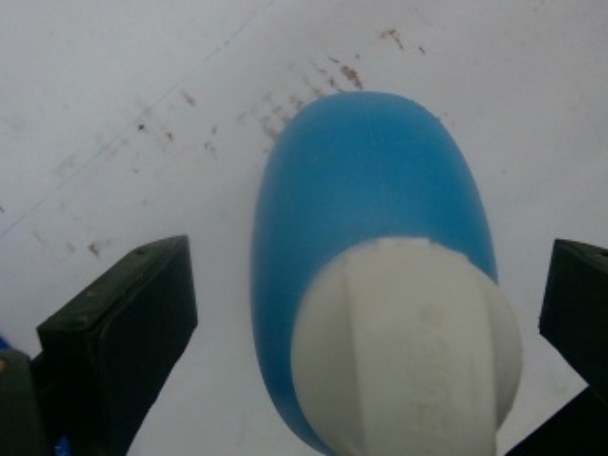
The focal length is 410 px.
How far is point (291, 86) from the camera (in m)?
0.239
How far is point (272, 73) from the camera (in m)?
0.238
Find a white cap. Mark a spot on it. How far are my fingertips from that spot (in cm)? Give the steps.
Where the fingertips would meet: at (360, 255), depth ~ 11.4 cm
White cap: at (407, 341), depth ~ 5.1 cm
Forward = object depth - fingertip depth = 5.1 - 11.4 = -6.3 cm
Right of the fingertips ~ 0.1 cm
Down from the fingertips ~ 0.6 cm
Total distance = sqrt(forward**2 + right**2 + down**2) = sqrt((-6.3)**2 + 0.1**2 + 0.6**2) = 6.3 cm
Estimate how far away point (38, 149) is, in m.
0.236
